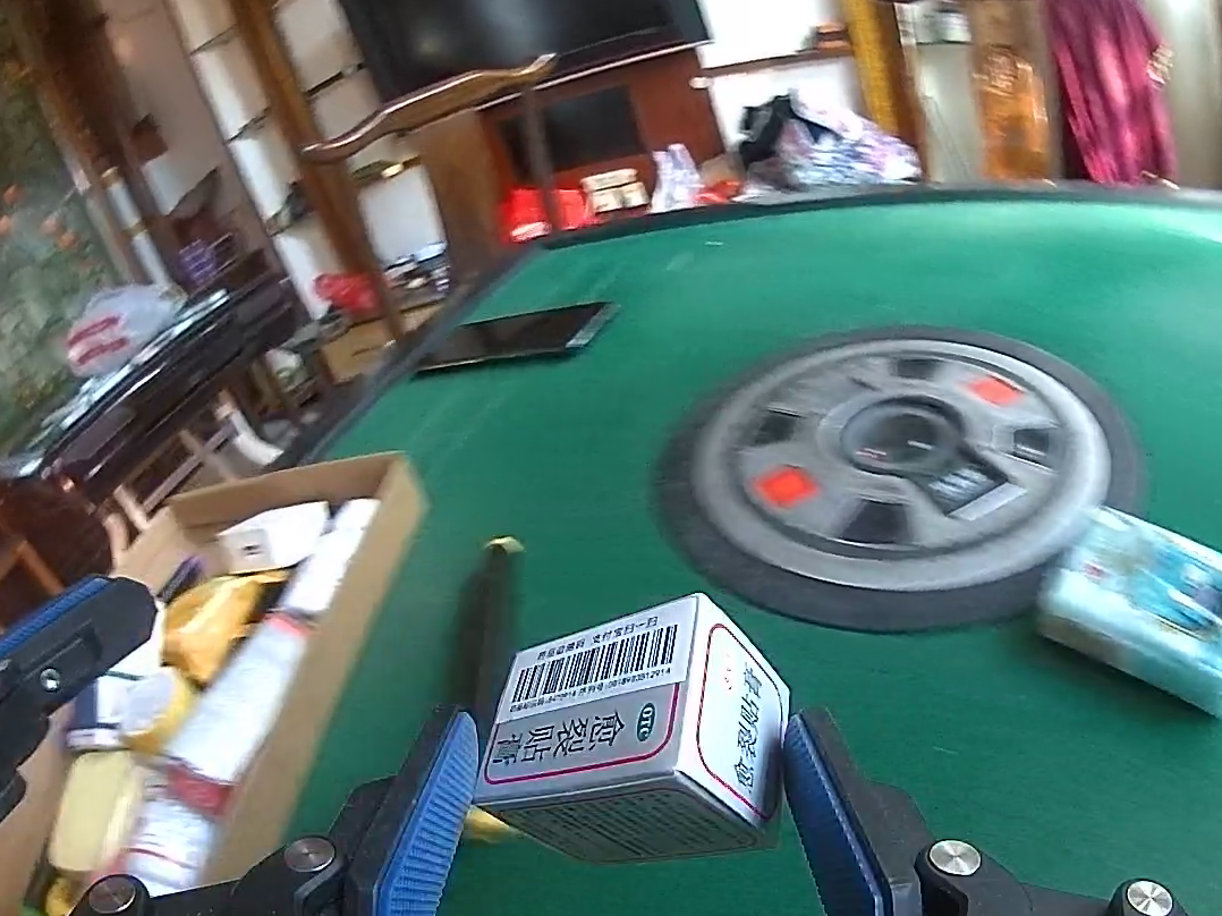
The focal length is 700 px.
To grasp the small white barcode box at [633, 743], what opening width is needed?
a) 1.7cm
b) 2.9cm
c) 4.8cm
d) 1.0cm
c
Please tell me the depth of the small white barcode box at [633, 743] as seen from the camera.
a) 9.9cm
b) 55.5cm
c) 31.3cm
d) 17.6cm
a
